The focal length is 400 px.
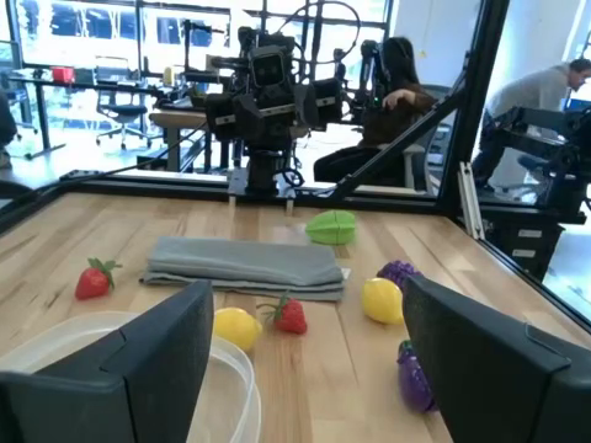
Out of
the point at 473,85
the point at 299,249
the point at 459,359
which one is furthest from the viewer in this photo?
the point at 473,85

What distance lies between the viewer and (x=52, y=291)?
41.4 centimetres

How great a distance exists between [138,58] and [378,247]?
13.390 ft

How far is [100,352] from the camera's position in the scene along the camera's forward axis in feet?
0.207

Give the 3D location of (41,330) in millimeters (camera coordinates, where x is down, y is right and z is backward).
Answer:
(101, -236, -352)

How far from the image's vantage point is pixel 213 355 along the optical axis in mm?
291

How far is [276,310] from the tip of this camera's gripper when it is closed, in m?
0.294

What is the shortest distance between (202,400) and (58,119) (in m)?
4.641

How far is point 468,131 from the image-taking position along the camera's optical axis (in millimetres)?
766

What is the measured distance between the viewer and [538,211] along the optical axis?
34.88 inches

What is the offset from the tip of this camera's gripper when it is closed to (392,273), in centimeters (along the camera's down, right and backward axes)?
(3.9, 10.5, -34.6)

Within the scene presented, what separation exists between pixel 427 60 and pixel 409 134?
3.878 metres

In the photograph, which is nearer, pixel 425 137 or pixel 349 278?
pixel 349 278

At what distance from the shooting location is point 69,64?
12.674 feet

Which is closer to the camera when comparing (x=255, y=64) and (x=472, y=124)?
(x=255, y=64)

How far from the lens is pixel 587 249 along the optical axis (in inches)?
118.57

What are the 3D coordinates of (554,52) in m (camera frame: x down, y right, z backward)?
(-1.580, 2.409, -3.864)

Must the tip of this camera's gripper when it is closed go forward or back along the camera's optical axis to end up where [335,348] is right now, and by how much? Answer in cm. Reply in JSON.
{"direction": "forward", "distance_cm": 27.0}

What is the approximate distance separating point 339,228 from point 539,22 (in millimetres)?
4302

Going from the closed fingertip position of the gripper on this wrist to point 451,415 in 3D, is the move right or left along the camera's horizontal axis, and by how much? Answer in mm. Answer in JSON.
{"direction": "right", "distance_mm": 30}

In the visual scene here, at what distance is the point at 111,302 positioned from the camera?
41.0cm

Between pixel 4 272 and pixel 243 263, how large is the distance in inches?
10.96

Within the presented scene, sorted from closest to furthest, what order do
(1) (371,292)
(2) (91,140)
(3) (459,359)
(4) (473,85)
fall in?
(3) (459,359) → (1) (371,292) → (4) (473,85) → (2) (91,140)

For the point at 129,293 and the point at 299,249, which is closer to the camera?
the point at 129,293

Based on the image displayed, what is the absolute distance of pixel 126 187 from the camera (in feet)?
2.420

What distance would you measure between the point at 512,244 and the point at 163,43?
3.975 metres

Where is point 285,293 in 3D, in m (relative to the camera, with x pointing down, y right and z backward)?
(0.083, -0.013, -0.460)
